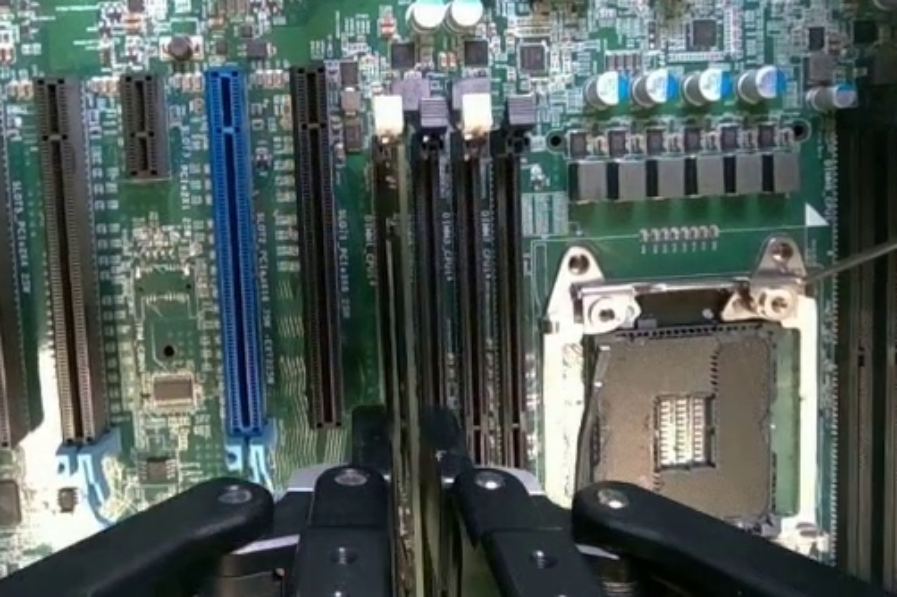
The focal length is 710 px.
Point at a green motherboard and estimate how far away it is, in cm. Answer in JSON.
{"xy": [176, 315], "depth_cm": 18.2}
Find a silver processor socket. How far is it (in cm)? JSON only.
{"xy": [683, 413], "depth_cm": 19.0}
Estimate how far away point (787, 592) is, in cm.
7.8
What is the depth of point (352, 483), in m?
0.110
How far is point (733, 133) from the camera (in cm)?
18.5
